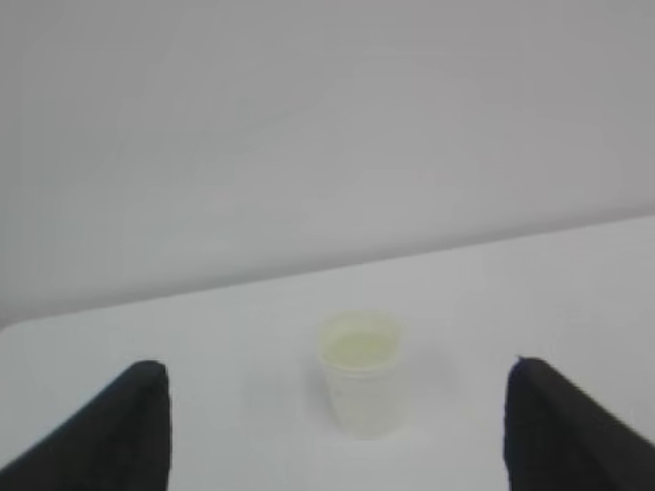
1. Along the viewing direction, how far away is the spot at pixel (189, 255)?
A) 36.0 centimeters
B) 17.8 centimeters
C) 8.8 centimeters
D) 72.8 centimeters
D
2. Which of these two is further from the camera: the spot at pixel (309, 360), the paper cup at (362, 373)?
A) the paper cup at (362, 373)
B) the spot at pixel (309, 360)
B
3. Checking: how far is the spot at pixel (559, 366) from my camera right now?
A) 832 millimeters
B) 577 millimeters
B
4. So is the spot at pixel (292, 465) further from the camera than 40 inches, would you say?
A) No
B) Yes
A
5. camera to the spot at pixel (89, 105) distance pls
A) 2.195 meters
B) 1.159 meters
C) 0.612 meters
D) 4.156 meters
C
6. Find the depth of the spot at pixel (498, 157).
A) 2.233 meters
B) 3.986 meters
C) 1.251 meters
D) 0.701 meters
D
